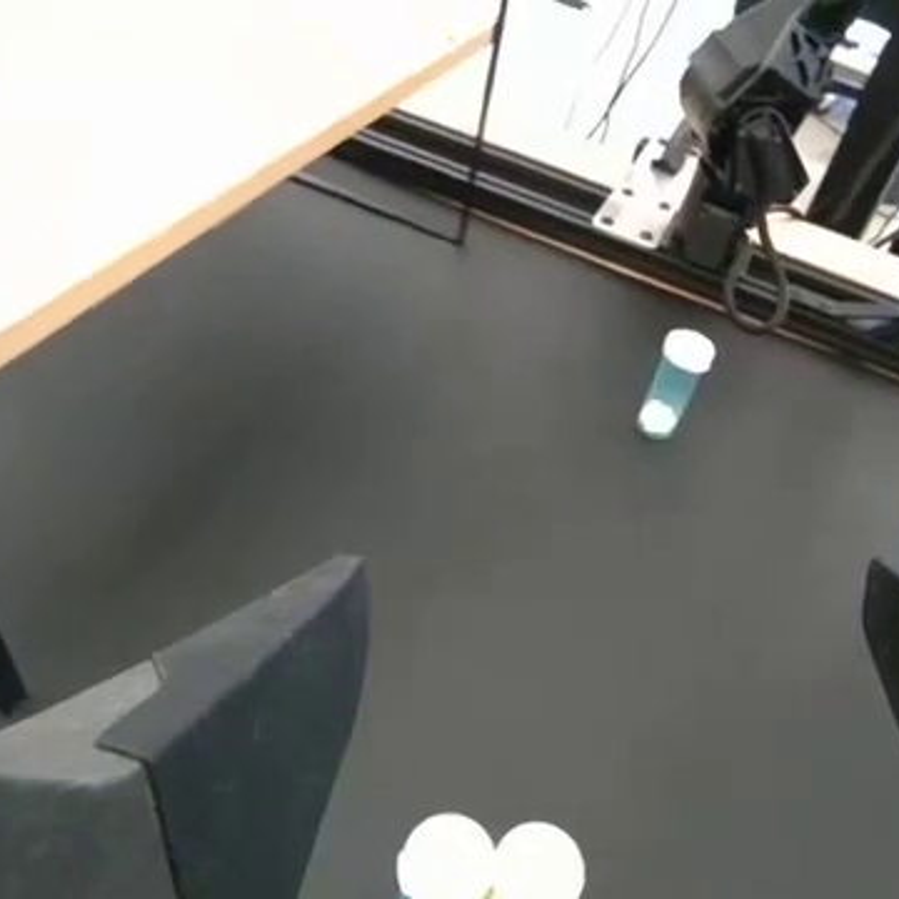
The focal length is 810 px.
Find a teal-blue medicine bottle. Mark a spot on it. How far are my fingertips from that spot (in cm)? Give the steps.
Where the fingertips would meet: pixel (613, 599), depth ≈ 11.0 cm
Teal-blue medicine bottle: pixel (690, 348), depth ≈ 43.9 cm
Ahead = object depth - fingertip depth = 43.9 - 11.0 = 32.9 cm
Right of the fingertips ≈ 7.2 cm
Down from the fingertips ≈ -7.8 cm
Straight-line distance = √(ahead² + right² + down²) = √(32.9² + 7.2² + (-7.8)²) = 34.6 cm
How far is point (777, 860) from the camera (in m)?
0.317
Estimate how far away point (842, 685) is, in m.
0.381
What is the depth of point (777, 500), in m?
0.459
